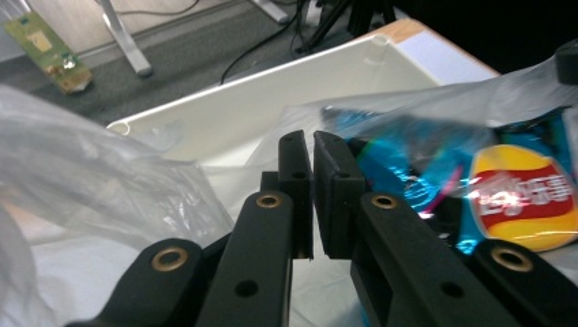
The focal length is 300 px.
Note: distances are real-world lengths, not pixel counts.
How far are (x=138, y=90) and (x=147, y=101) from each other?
82 millimetres

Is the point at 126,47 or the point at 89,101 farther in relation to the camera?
the point at 126,47

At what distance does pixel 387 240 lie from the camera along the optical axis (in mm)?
62

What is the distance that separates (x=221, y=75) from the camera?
1308mm

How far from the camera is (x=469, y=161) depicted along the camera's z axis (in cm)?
15.6

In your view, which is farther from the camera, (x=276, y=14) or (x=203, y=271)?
(x=276, y=14)

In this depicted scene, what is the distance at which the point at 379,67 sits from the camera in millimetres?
340

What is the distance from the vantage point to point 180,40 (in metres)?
1.425

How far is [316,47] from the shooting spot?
1.421 meters

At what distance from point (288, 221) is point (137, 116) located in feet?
0.723

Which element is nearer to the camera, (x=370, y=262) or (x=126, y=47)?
(x=370, y=262)

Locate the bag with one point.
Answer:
(87, 177)

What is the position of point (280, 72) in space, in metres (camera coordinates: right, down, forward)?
(-0.009, -0.090, 0.292)

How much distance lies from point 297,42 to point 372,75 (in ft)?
4.045

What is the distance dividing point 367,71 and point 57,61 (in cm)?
125.2

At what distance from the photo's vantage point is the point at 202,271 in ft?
0.202

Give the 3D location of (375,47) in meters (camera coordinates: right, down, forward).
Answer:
(0.095, -0.128, 0.323)

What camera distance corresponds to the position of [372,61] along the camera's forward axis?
0.337 metres
